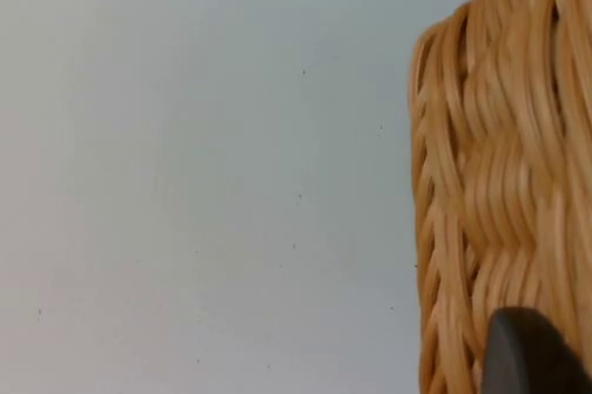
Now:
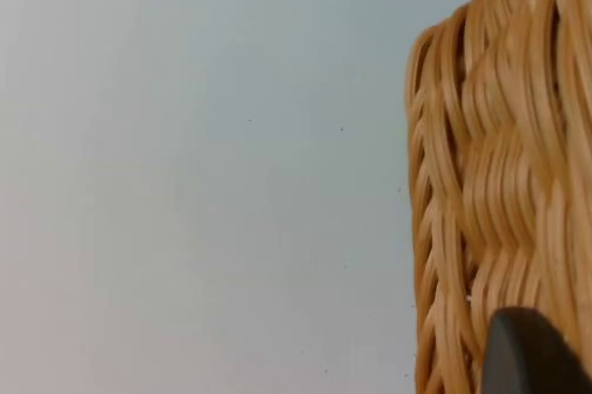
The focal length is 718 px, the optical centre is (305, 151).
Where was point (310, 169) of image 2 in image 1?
[211, 30]
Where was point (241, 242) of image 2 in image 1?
[119, 99]
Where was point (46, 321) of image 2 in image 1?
out of view
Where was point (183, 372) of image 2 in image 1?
[31, 235]
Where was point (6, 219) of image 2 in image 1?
out of view
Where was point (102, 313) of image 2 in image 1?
out of view
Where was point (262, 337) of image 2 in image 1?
[130, 208]
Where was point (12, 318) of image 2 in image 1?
out of view
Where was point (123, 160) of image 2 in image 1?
out of view
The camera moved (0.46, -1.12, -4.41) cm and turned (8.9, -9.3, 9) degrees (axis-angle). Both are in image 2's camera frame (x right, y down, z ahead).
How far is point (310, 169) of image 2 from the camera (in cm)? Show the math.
Same point in image 1: (211, 30)
Lens distortion: small
Without the rotation = (211, 30) rotated by (-8.9, 9.3, -9) degrees = (320, 150)
Parallax in y = 150 - 169 = -19 px
Pixels from centre = 150 - 151 = -1 px
Depth = (focal length * move down - pixels from centre * move ahead) / parallax = (718 * (-1.12) - (-1) * (-4.41)) / (-19) = (-804.16 - 4.41) / (-19) = -808.57 / (-19) = 42.6 cm
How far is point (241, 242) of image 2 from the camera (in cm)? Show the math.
Same point in image 1: (119, 99)
Lens distortion: small
Without the rotation = (119, 99) rotated by (-8.9, 9.3, -9) degrees = (242, 230)
Parallax in y = 230 - 242 = -12 px
Pixels from centre = 230 - 151 = 79 px
Depth = (focal length * move down - pixels from centre * move ahead) / parallax = (718 * (-1.12) - 79 * (-4.41)) / (-12) = (-804.16 - (-348.39)) / (-12) = -455.77 / (-12) = 38.0 cm
